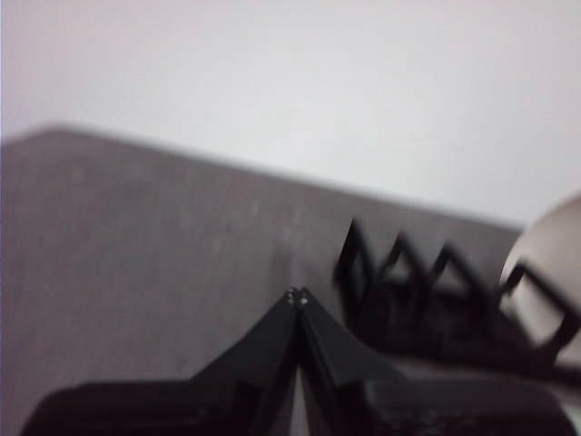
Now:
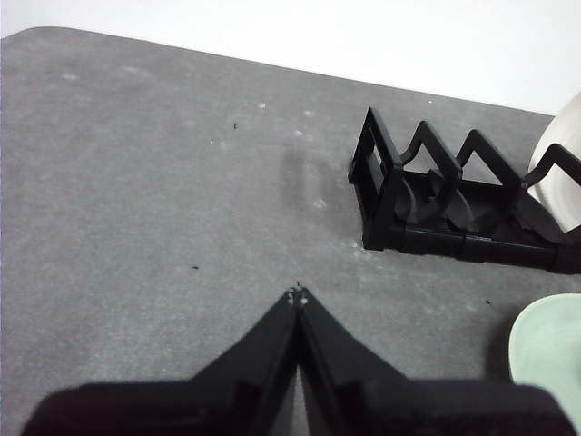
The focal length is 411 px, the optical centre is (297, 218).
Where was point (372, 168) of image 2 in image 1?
[355, 273]
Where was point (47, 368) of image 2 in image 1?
out of view
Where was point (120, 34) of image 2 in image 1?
[128, 137]
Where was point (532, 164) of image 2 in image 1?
[502, 280]
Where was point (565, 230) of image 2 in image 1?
[535, 343]
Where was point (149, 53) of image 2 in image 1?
[153, 155]
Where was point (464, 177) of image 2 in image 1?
[439, 287]
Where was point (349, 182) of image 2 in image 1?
[334, 283]
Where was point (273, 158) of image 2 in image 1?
[262, 258]
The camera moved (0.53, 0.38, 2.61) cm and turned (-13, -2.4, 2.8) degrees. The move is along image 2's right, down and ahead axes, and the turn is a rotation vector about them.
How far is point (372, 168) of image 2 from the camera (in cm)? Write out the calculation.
Match in image 1: (355, 273)
Lens distortion: small
With the camera's turn undone = (355, 273) rotated by (13, 2.4, -2.8) degrees = (373, 176)
Disparity in y = 176 - 168 = 8 px, too small to triangulate
Depth by eye ≈ 37.6 cm
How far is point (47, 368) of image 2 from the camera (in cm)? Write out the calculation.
Match in image 1: out of view, so can't triangulate
Depth by eye ≈ 21.0 cm
